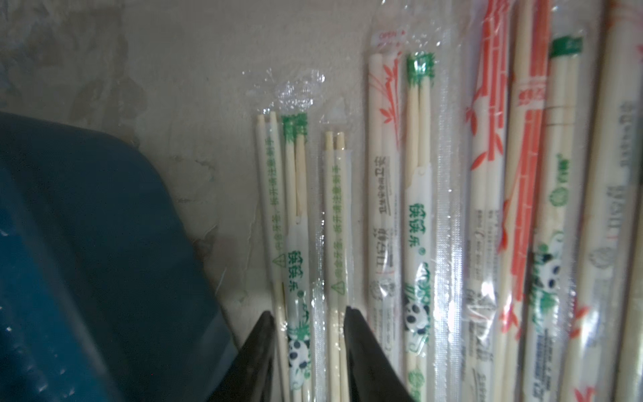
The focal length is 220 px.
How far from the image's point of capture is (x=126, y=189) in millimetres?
94

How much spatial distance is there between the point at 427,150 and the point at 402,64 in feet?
0.119

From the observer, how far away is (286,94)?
104 millimetres

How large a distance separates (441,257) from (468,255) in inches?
0.47

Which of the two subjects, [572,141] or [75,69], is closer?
[572,141]

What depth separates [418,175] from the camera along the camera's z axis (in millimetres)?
101

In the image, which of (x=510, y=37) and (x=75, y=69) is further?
(x=75, y=69)

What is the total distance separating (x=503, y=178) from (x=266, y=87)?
0.113 metres

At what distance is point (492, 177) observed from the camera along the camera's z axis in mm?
97

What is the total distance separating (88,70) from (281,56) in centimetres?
9.9

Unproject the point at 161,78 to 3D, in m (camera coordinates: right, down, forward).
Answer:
(-0.075, -0.054, 0.110)

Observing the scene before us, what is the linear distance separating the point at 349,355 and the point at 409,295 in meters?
0.042

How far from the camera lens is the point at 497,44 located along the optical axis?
0.089 meters

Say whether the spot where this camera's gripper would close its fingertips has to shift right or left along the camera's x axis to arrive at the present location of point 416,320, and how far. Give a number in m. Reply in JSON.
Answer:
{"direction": "right", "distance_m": 0.051}

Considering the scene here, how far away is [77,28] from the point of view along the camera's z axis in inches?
4.34

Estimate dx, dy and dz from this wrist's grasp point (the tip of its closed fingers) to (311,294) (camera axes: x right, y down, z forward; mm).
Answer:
(-2, -2, 23)

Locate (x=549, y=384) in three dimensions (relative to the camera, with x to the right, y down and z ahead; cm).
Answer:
(11.5, 8.6, 11.0)

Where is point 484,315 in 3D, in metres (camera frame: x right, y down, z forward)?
(0.082, 0.054, 0.108)

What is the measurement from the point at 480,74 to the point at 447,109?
0.017 metres

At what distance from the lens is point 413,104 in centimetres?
9.7

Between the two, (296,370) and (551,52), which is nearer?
(551,52)

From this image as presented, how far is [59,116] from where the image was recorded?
0.119 metres

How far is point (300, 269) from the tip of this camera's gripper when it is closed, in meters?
0.025

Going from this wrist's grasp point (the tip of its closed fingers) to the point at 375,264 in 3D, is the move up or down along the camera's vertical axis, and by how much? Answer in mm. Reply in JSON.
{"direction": "up", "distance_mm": 20}

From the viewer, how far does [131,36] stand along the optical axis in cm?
10.8
